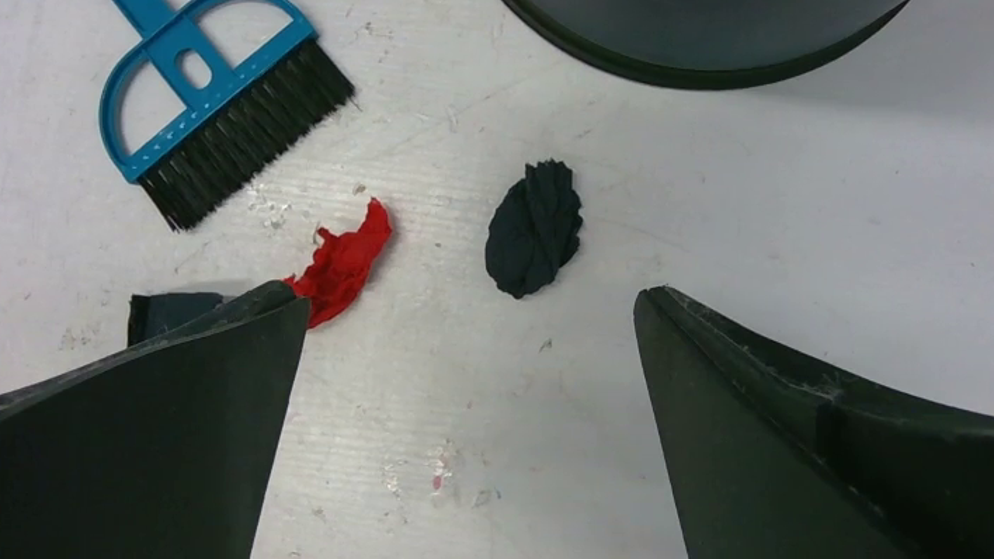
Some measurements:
In the approach direction, what's the distance between the fingertips and the dark blue scrap at <531, 246> in cm? Tell me briefly. Answer: Around 7.4 centimetres forward.
How far should the end effector advance along its axis to be level with the small blue hand brush at <271, 96> in cm? Tell me briefly. Answer: Close to 13.8 centimetres.
teleop check: sideways distance from claw to the dark blue scrap at <531, 246> in cm? Answer in a sentence. Answer: It comes to 2.5 centimetres to the right.
does the tool need to go right to center on the small blue hand brush at <271, 96>
(Y/N) Answer: N.
